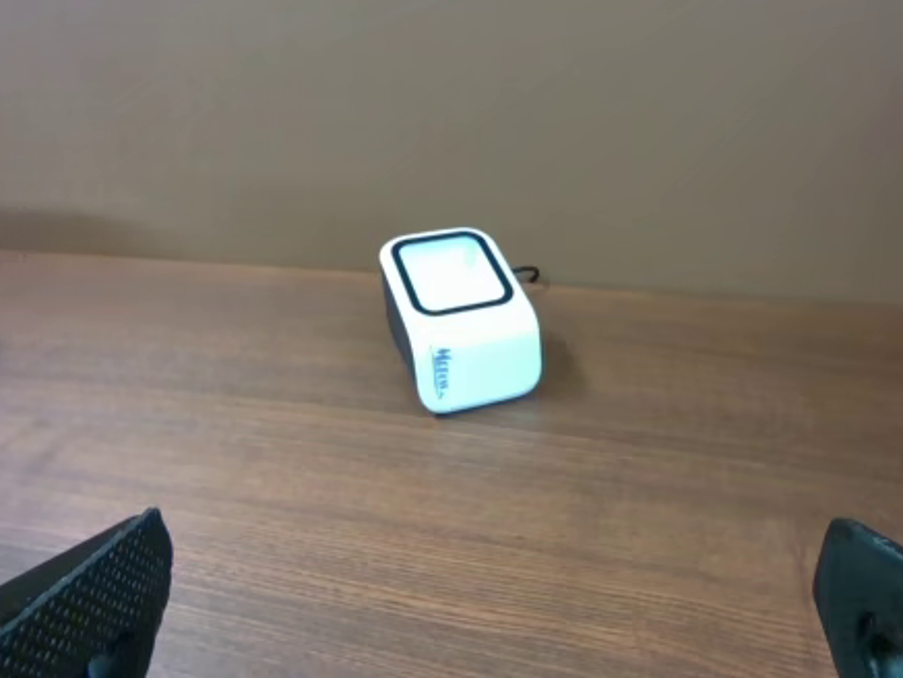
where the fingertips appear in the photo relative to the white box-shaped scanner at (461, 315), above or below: below
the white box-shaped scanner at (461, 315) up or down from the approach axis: down
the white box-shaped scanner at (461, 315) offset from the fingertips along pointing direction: 33 centimeters
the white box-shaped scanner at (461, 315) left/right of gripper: left
